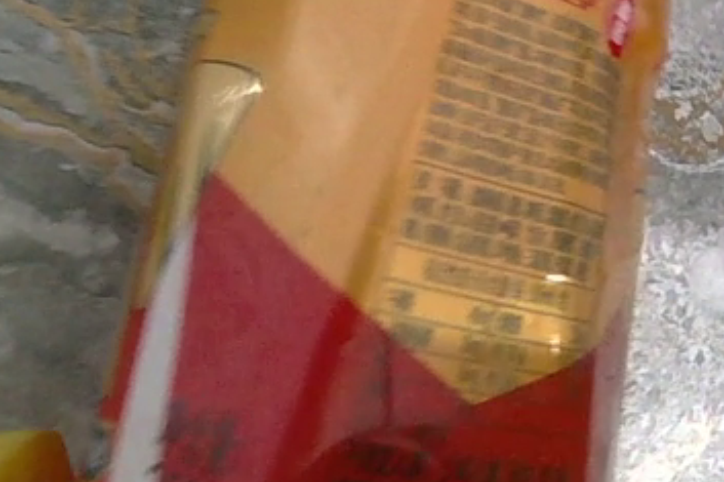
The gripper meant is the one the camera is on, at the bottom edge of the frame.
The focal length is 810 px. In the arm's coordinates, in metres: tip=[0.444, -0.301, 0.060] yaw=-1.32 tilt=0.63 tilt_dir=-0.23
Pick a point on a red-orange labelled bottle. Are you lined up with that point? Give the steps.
Red-orange labelled bottle: at (398, 294)
Spot straight below the gripper: (419, 472)
Offset right in the image ~ -0.010 m
Offset up in the image ~ 0.022 m
Image right, in the arm's axes = (cos(yaw), sin(yaw)) = (cos(-1.32), sin(-1.32)) = (0.248, -0.969)
Image up, in the arm's axes = (-sin(yaw), cos(yaw)) = (0.969, 0.248)
Move = offset right * image right + offset up * image up = -0.010 * (0.248, -0.969) + 0.022 * (0.969, 0.248) = (0.019, 0.015) m
New position = tip + move = (0.444, -0.301) + (0.019, 0.015) = (0.463, -0.286) m
Distance to move = sqrt(0.019**2 + 0.015**2) = 0.024 m
Lined up (within 0.02 m)? 0.024 >= 0.02, so no
